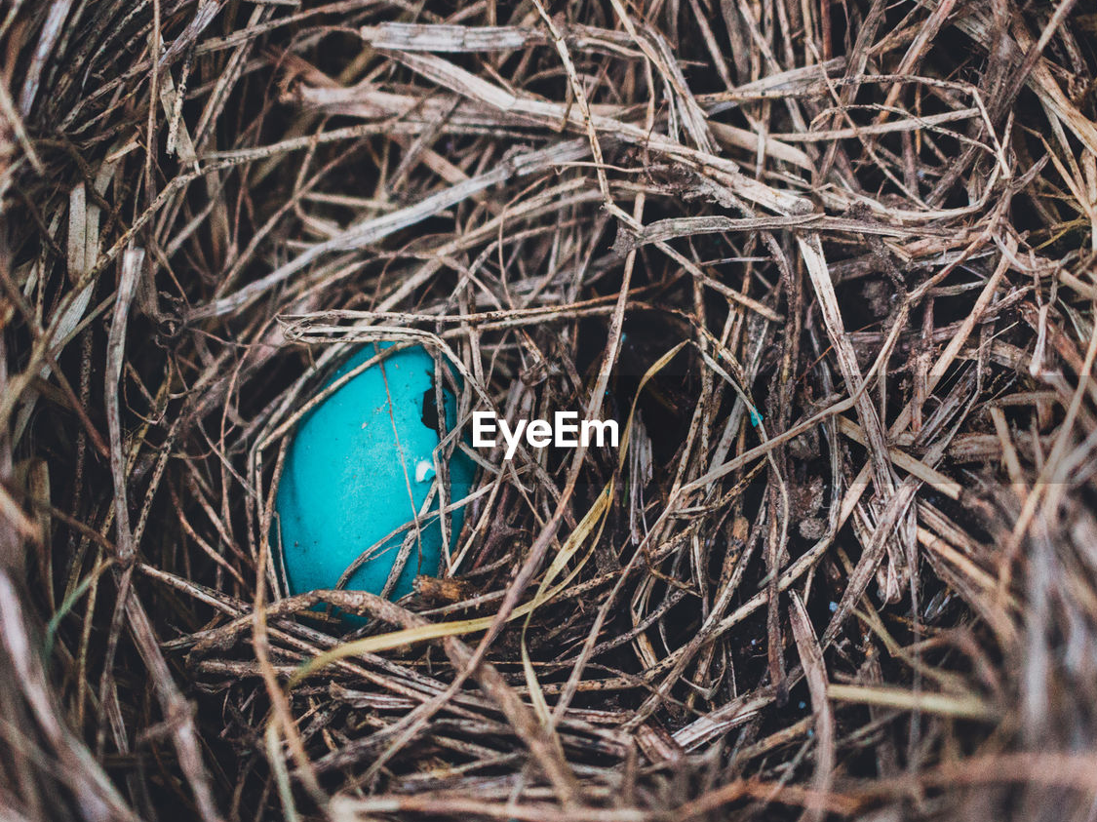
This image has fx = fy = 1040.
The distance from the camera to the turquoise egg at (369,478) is 4.1 inches.
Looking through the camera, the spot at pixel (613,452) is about 4.4 inches away.
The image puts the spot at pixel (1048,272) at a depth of 3.9 inches.
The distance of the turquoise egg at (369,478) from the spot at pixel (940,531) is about 2.2 inches.
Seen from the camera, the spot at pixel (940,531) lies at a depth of 3.9 inches.
